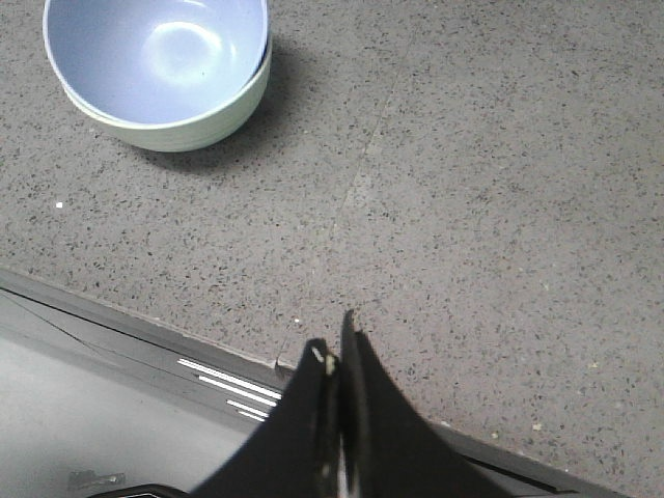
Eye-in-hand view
So how far away from us is point (342, 314) in this picture? Answer in a sentence.
Point (342, 314) sits about 287 millimeters away.
dist point (342, 196) to point (389, 440)? Tell me briefly.
About 255 millimeters.
Judging from the image, how far is point (644, 226) from point (46, 275)? Tell me briefly.
Approximately 359 millimeters.
